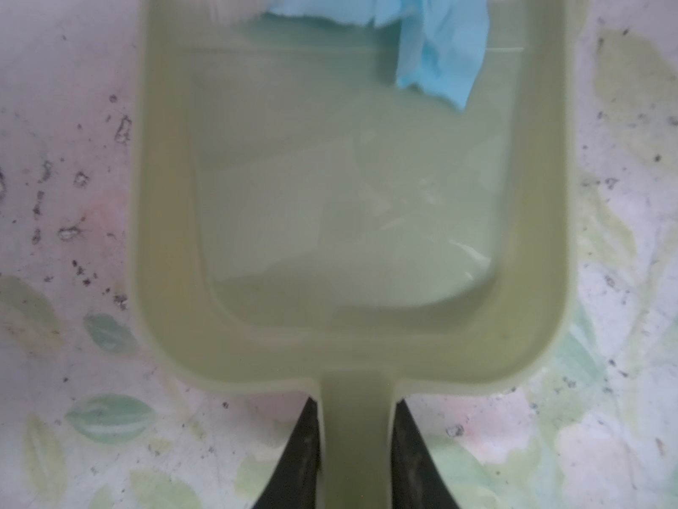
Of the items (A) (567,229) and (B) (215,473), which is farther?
(B) (215,473)

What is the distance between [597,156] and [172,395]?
17.6 centimetres

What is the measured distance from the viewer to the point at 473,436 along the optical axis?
0.106 metres

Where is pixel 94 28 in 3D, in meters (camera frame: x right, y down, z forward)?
(-0.088, -0.077, 0.106)

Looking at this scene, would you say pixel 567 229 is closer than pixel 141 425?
Yes

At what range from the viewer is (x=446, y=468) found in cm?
10.8

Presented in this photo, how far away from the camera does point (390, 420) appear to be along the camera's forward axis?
0.079 m

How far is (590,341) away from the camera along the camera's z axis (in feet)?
0.321

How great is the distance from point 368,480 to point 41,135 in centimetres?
15.8

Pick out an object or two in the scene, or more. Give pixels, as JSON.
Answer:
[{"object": "pale green plastic dustpan", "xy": [333, 198]}]

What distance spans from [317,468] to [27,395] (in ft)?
0.414

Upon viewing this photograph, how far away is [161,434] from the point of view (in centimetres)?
12.0

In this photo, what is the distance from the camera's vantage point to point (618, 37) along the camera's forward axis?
8.7cm

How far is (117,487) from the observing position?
125 millimetres

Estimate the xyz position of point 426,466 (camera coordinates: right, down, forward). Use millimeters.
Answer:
(20, 45, 66)

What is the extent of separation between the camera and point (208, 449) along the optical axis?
0.118m
